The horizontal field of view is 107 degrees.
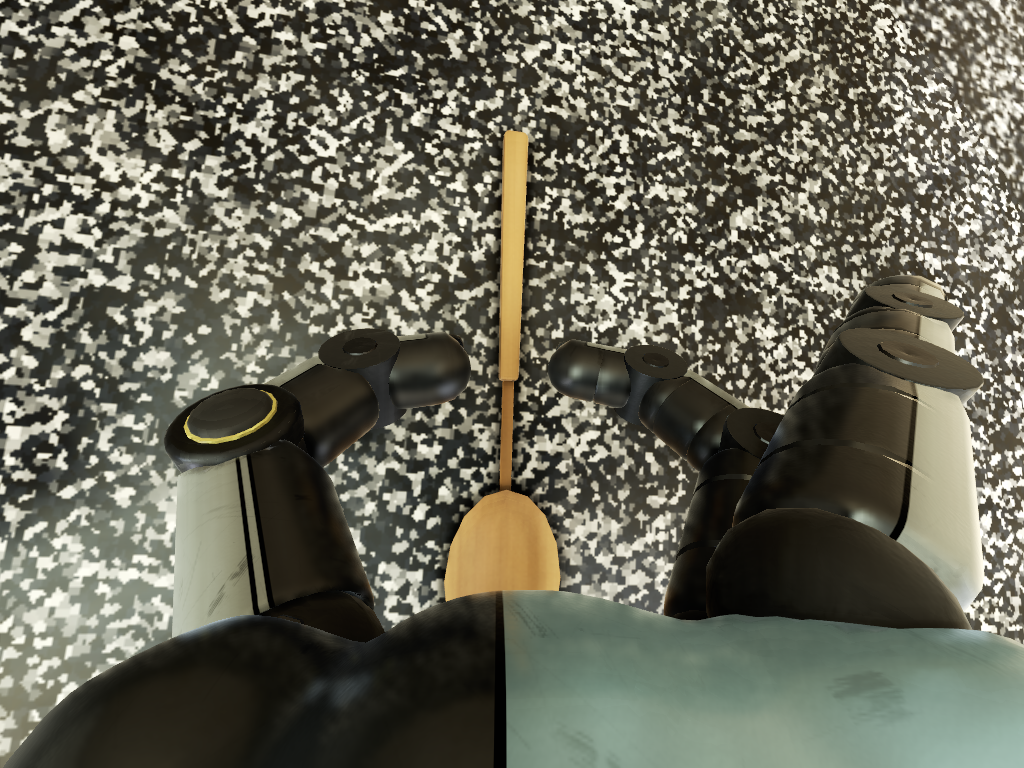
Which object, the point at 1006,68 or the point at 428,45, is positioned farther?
the point at 1006,68

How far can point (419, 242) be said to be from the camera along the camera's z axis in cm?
20.4

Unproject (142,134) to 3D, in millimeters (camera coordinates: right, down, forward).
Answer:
(-182, -123, 187)

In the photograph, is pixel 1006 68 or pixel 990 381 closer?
pixel 990 381

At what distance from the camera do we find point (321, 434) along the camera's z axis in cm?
10.4

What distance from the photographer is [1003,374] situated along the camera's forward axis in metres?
0.26

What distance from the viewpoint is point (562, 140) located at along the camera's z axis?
22.4 centimetres

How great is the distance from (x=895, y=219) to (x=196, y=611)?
39.7 centimetres

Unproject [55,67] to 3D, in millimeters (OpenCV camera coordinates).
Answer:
(-221, -153, 184)

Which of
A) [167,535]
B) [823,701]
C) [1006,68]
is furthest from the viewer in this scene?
[1006,68]

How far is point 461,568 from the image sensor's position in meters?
0.18

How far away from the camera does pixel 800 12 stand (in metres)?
0.27

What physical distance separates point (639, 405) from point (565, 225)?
13.4cm

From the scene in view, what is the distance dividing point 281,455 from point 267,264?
0.15 m

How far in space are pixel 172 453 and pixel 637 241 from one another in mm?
228

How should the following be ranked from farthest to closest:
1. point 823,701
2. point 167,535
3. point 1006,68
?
point 1006,68 > point 167,535 > point 823,701

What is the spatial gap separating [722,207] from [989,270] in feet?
0.68

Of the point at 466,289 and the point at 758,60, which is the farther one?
the point at 758,60

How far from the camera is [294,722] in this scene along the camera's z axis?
3.1 centimetres

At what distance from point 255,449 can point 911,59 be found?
1.543ft

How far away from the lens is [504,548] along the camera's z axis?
0.627 ft

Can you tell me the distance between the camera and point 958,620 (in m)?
0.04

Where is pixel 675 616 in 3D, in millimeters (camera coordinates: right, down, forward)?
(31, 44, 72)
